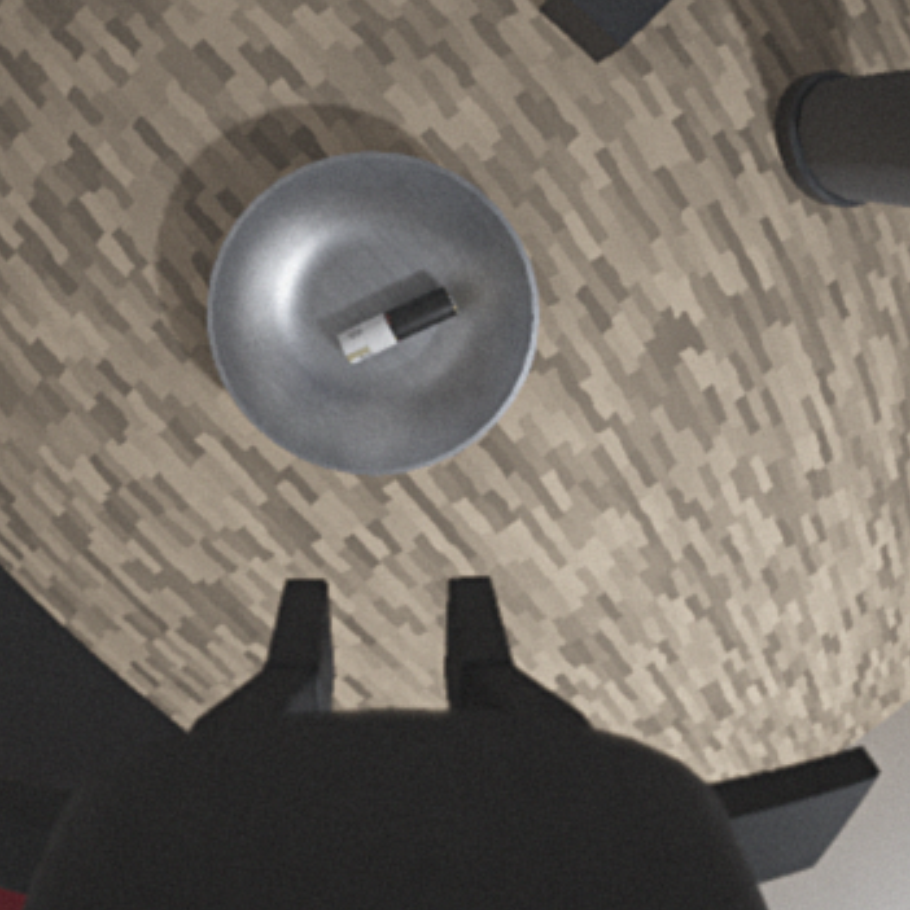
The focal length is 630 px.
Q1. Compute the lateral displacement of the surface at (79, 626) from the center of the fingertips.
A1. Just about 248 millimetres to the left.

Q2. Would moving the gripper 200 millimetres in its pointing direction leave it still before the battery? Return a boolean.
A2. true

Q3. For the TCP to reach the bowl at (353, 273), what translation is needed in the TCP frame?
A3. 17 millimetres to the left, 35 millimetres up and 268 millimetres forward from the fingertips.

Q4. How far ahead of your fingertips is the surface at (40, 263), counting only the way the gripper faces?
A4. Still 275 millimetres.

Q5. How far should the hand move laterally to line up with the battery?
A5. Something like 7 millimetres to the right.

Q6. Is the cube rightward of where the gripper currently is? Return a boolean.
A6. true

Q7. Aligning with the surface at (722, 182). Lateral correction? Vertical correction?
A7. That's 203 millimetres to the right and 103 millimetres up.

Q8. Determine the lateral and vertical displacement of the end effector required to align it with the surface at (40, 263) in the tool frame.
A8. Translate 217 millimetres to the left and 54 millimetres up.

